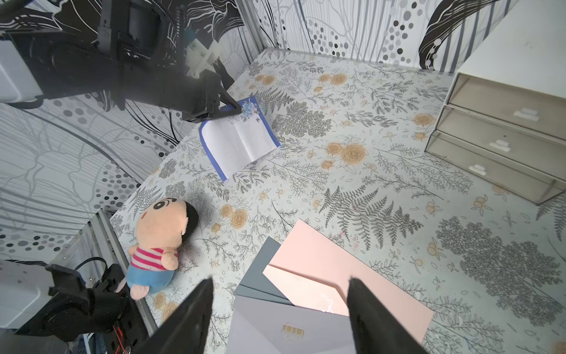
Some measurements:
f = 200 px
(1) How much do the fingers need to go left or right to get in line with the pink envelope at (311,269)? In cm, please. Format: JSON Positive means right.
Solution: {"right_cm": 4.9}
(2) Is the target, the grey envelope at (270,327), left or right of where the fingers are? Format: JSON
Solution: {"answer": "left"}
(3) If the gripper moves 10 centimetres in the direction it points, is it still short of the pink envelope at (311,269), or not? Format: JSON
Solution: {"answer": true}
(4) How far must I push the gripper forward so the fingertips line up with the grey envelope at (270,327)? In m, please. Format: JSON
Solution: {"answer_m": 0.114}
